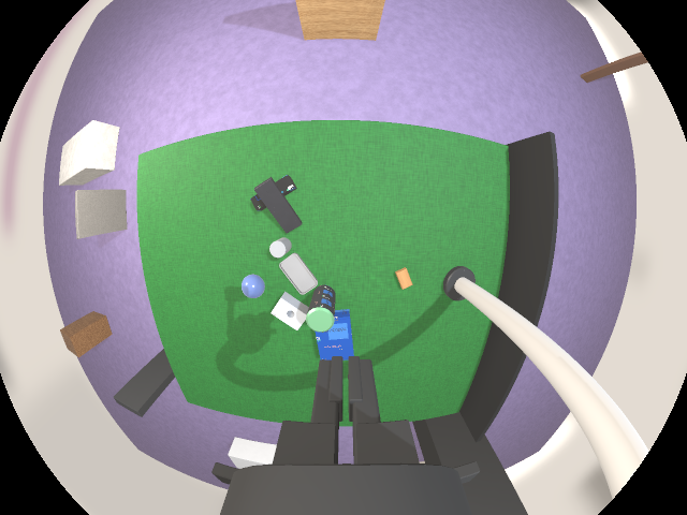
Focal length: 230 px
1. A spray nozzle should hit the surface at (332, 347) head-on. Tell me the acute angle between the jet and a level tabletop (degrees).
90°.
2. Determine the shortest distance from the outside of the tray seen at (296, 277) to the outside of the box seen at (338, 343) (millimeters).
56 mm.
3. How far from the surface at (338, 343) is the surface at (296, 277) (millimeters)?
189 mm.
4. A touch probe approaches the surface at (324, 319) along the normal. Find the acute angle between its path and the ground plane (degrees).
89°.
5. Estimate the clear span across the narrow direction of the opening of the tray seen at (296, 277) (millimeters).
48 mm.
